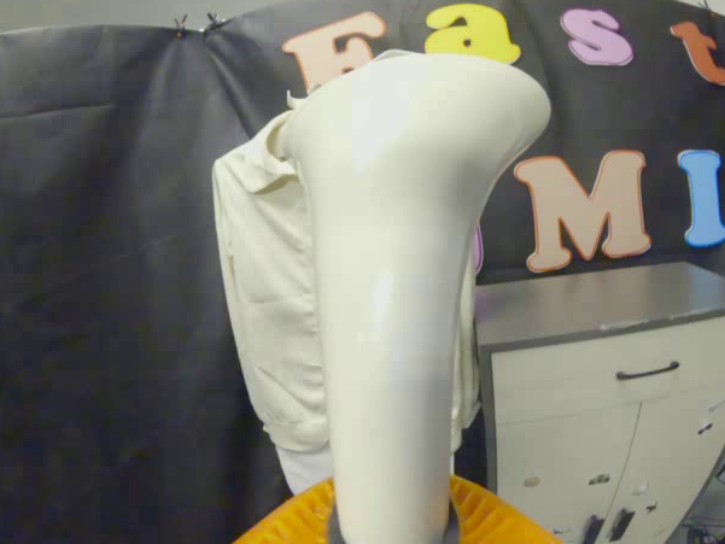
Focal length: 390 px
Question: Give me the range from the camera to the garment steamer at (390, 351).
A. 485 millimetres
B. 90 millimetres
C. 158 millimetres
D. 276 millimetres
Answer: B. 90 millimetres

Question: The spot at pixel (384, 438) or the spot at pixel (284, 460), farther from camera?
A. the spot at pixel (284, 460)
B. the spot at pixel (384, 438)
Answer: A. the spot at pixel (284, 460)

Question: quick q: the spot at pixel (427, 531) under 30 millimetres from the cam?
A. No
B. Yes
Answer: A. No

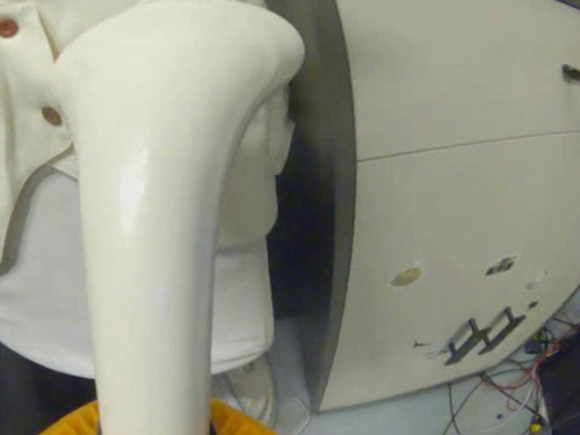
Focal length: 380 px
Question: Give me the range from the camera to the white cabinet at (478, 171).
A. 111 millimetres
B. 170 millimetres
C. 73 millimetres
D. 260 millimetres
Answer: D. 260 millimetres

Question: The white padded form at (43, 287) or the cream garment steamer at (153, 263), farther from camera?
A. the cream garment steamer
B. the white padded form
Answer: B. the white padded form

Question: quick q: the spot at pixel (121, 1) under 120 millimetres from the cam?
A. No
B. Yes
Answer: A. No

